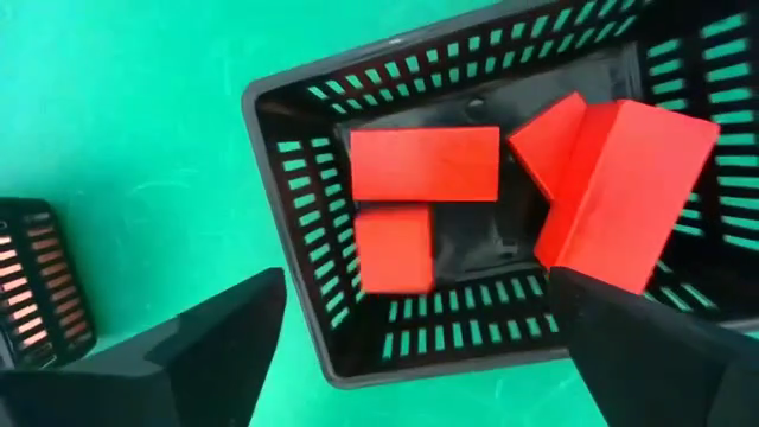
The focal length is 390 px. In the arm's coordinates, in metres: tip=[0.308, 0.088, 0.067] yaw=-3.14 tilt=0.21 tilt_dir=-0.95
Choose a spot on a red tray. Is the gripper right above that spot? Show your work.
Red tray: at (472, 247)
Where the gripper would land: (422, 246)
Error right in the picture ≈ 0.023 m
Error up in the picture ≈ -0.007 m
Picture right, in the arm's axes = (cos(yaw), sin(yaw)) = (cos(-3.14), sin(-3.14)) = (-1.000, -0.002)
Picture up, in the arm's axes = (-sin(yaw), cos(yaw)) = (0.002, -1.000)
Move = error right × picture right + error up × picture up = 0.023 × (-1.000, -0.002) + (-0.007) × (0.002, -1.000) = (-0.023, 0.007) m
Target = tip + move = (0.308, 0.088) + (-0.023, 0.007) = (0.285, 0.095) m
Length of the move = √((-0.023)² + 0.007²) = 0.024 m
Lined up (within 0.02 m)? 0.024 ≥ 0.02, so no
